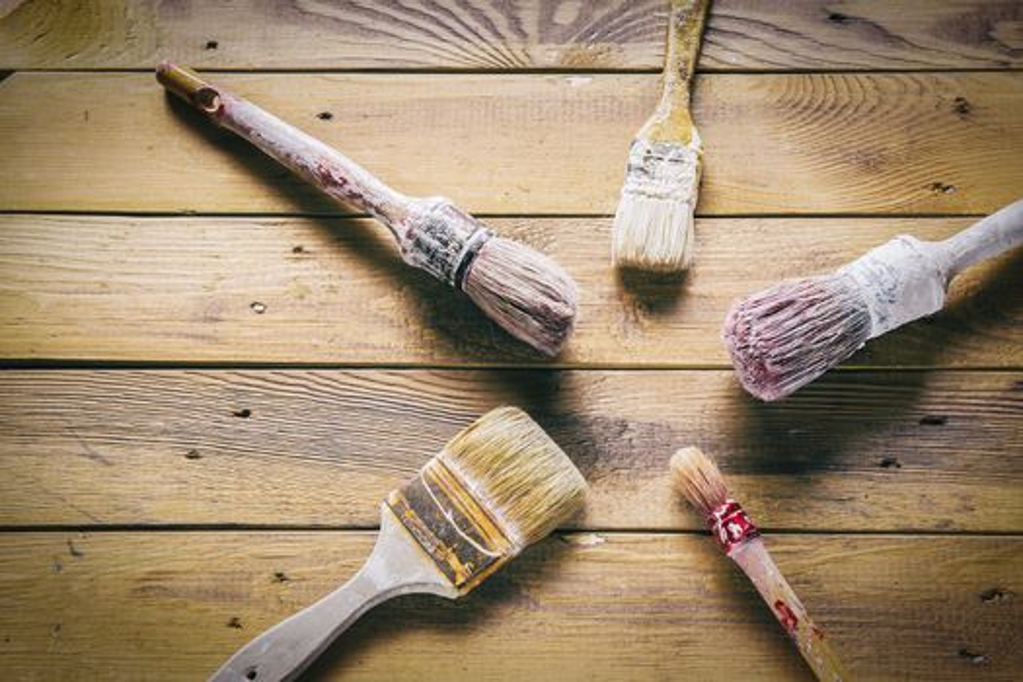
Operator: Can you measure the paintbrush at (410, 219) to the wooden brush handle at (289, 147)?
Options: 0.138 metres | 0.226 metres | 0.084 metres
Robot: 0.084 metres
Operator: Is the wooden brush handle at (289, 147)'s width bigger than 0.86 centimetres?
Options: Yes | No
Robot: Yes
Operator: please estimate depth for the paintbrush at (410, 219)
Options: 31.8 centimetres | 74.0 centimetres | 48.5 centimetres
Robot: 74.0 centimetres
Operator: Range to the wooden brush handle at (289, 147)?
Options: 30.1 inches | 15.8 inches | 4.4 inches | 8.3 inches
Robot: 30.1 inches
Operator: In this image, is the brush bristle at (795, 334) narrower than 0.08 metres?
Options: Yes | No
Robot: Yes
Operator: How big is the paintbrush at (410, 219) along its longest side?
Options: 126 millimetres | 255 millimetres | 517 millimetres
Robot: 255 millimetres
